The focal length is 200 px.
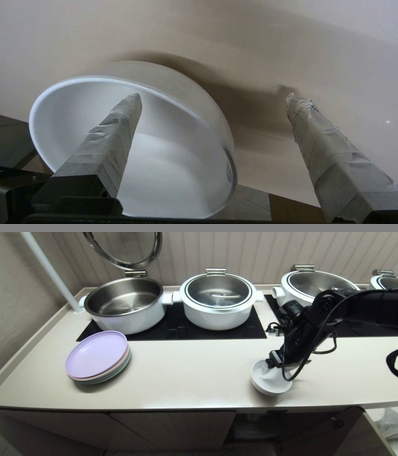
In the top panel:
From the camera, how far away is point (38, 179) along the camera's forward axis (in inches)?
17.09

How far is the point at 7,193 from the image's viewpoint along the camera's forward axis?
1.298ft
